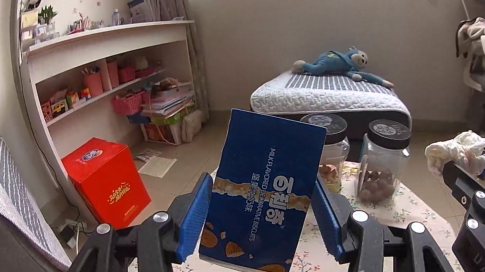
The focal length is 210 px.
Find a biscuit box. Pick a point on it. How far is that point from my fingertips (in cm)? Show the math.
Where the fingertips would meet: pixel (260, 180), depth: about 13.1 cm
Biscuit box: pixel (264, 192), depth: about 10.5 cm
Forward = object depth - fingertip depth = 10.5 - 13.1 = -2.6 cm
Right of the fingertips: about 0.2 cm
Down from the fingertips: about 0.0 cm
Straight-line distance = sqrt(forward^2 + right^2 + down^2) = sqrt((-2.6)^2 + 0.2^2 + 0.0^2) = 2.6 cm
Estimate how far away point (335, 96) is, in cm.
64.4
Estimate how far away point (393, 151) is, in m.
0.32
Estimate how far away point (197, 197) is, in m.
0.09
